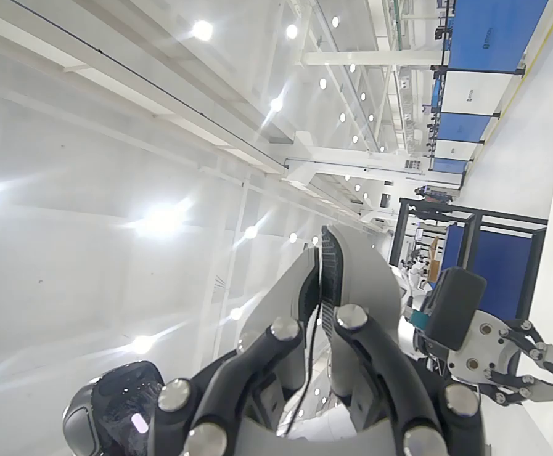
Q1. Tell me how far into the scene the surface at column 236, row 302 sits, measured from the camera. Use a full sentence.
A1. The surface at column 236, row 302 lies at roughly 5006 mm from the camera.

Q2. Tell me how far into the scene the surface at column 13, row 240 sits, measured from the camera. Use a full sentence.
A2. The surface at column 13, row 240 lies at roughly 2680 mm from the camera.

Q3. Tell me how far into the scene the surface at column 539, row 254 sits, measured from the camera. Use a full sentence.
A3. The surface at column 539, row 254 lies at roughly 1252 mm from the camera.

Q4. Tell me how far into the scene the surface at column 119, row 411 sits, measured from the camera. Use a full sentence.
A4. The surface at column 119, row 411 lies at roughly 522 mm from the camera.

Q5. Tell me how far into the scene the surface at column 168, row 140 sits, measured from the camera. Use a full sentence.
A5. The surface at column 168, row 140 lies at roughly 3689 mm from the camera.

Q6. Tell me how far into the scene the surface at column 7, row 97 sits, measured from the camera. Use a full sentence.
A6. The surface at column 7, row 97 lies at roughly 2515 mm from the camera.

